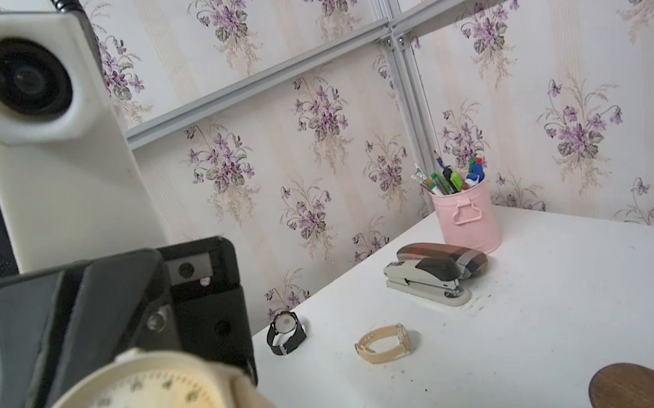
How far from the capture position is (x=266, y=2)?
702 millimetres

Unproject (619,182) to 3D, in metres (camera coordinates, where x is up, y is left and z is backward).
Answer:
(0.029, -0.443, -0.576)

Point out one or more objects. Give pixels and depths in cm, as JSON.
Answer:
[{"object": "beige watch", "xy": [383, 343], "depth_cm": 52.1}]

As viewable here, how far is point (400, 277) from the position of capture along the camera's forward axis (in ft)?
1.998

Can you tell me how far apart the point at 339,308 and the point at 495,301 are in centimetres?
25.4

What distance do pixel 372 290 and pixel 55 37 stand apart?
60.1cm

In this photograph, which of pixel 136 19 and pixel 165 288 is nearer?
pixel 165 288

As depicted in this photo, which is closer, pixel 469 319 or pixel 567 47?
pixel 469 319

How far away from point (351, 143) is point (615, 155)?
0.450 meters

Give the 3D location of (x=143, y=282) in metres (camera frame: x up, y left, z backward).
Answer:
(-0.022, 0.054, -0.104)

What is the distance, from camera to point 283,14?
2.354ft

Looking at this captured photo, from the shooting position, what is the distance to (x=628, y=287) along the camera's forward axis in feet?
1.476

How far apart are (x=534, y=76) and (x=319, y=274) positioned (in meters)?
0.521

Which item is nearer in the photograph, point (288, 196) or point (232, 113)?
point (232, 113)

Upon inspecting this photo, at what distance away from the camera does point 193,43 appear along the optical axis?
65.1cm

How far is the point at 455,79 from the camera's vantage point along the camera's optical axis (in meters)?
0.754

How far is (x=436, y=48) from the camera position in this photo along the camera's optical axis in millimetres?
762

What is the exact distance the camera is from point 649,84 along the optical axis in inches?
19.99
